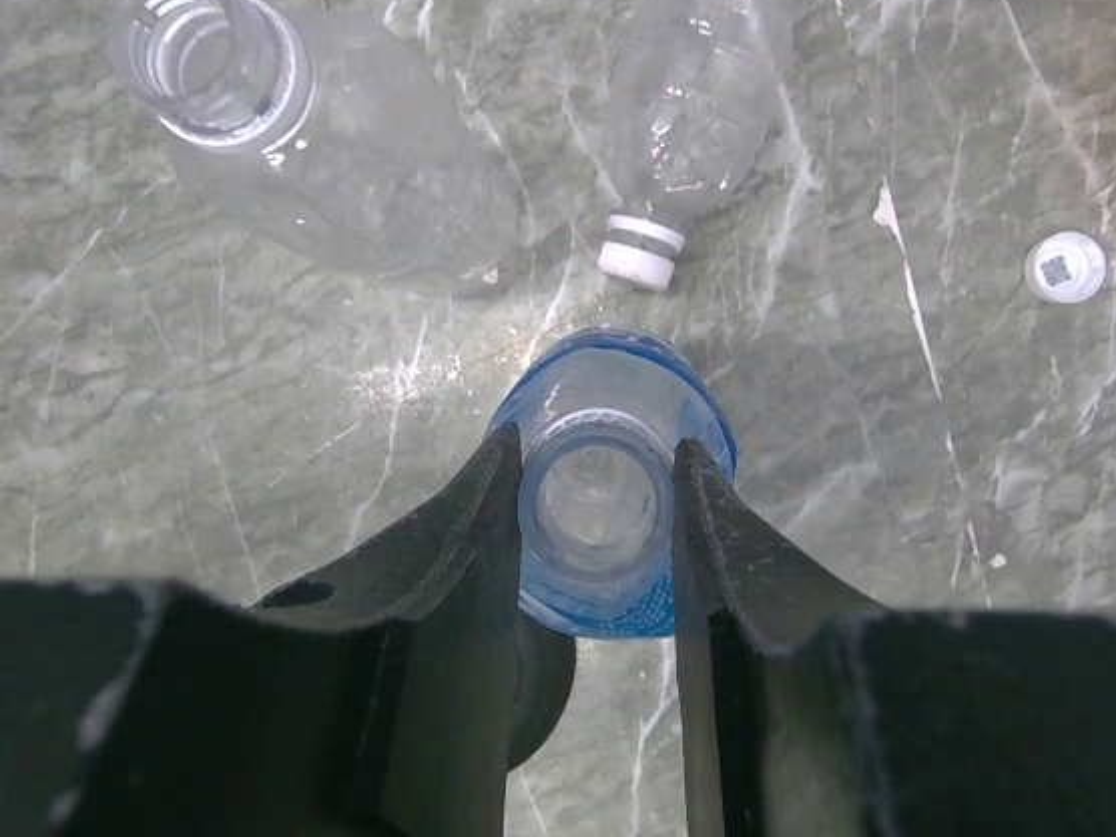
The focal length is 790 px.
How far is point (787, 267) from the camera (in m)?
0.346
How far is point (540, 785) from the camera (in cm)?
34.5
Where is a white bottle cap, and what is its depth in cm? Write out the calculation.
Location: (1068, 263)
Edge pixels: (1024, 267), (1104, 267)
Size in the image = 1104 - 1024 = 80 px
True size ≈ 3.6 cm
Distance = focal length × true size / size in the image = 790 × 3.6 / 80 = 35.5 cm
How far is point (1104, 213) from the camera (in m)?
0.346
